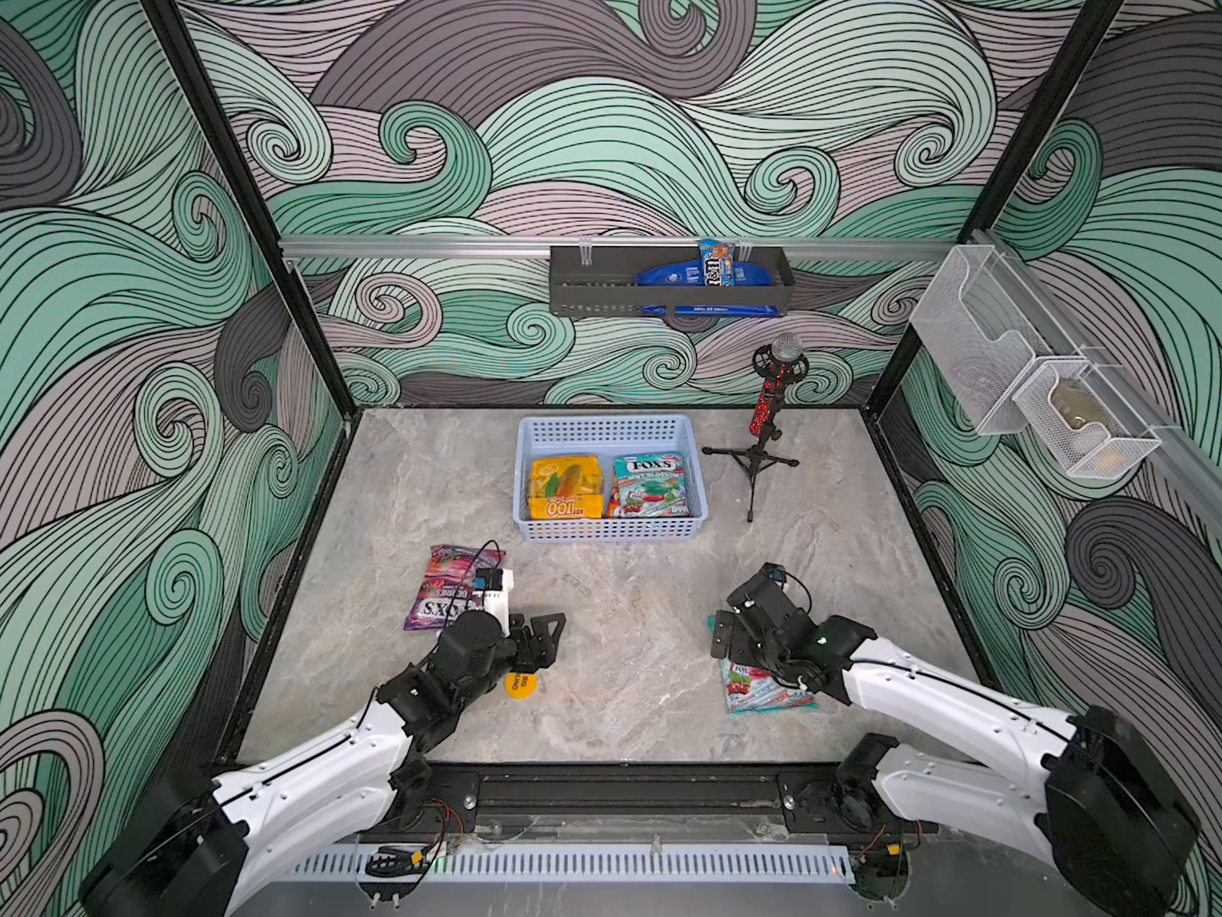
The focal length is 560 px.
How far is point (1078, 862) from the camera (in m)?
0.427
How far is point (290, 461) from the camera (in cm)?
104.9
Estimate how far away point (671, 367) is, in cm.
120.7
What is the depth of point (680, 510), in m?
1.011
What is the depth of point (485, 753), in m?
0.793
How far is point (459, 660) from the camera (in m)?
0.617
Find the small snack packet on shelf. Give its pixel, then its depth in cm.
(718, 255), 92.9 cm
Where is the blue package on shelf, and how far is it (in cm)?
(668, 273), 95.0 cm
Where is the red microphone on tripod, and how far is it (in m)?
(783, 359), 0.961 m
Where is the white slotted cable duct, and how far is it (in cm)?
(823, 864), 70.7 cm
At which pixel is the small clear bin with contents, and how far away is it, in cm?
(1085, 428), 65.2 cm
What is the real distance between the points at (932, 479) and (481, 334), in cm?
94.1
